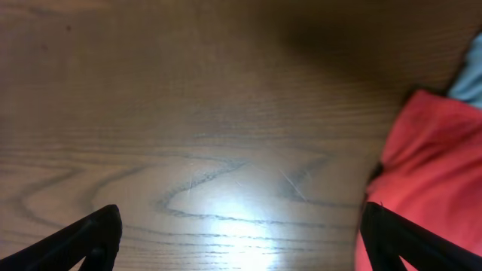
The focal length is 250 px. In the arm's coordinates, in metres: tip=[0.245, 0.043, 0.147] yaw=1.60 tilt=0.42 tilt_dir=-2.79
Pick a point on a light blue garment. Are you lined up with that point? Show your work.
Light blue garment: at (465, 90)
Spot straight below the gripper: (261, 164)
Error right in the picture ~ 0.174 m
Error up in the picture ~ 0.069 m
Picture right, in the arm's axes = (cos(yaw), sin(yaw)) = (cos(1.60), sin(1.60)) = (-0.029, 1.000)
Picture up, in the arm's axes = (-sin(yaw), cos(yaw)) = (-1.000, -0.029)
Move = error right * picture right + error up * picture up = 0.174 * (-0.029, 1.000) + 0.069 * (-1.000, -0.029) = (-0.074, 0.172) m
Goal = tip + move = (0.245, 0.043) + (-0.074, 0.172) = (0.171, 0.215) m
Distance to move = sqrt((-0.074)**2 + 0.172**2) = 0.187 m
Lined up (within 0.02 m)? 0.187 >= 0.02, so no
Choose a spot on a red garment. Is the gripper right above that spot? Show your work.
Red garment: at (427, 187)
Spot straight below the gripper: (261, 164)
Error right in the picture ~ 0.142 m
Error up in the picture ~ -0.013 m
Picture right, in the arm's axes = (cos(yaw), sin(yaw)) = (cos(1.60), sin(1.60)) = (-0.029, 1.000)
Picture up, in the arm's axes = (-sin(yaw), cos(yaw)) = (-1.000, -0.029)
Move = error right * picture right + error up * picture up = 0.142 * (-0.029, 1.000) + (-0.013) * (-1.000, -0.029) = (0.009, 0.142) m
Goal = tip + move = (0.245, 0.043) + (0.009, 0.142) = (0.254, 0.185) m
Distance to move = sqrt(0.009**2 + 0.142**2) = 0.142 m
Lined up (within 0.02 m)? 0.142 >= 0.02, so no
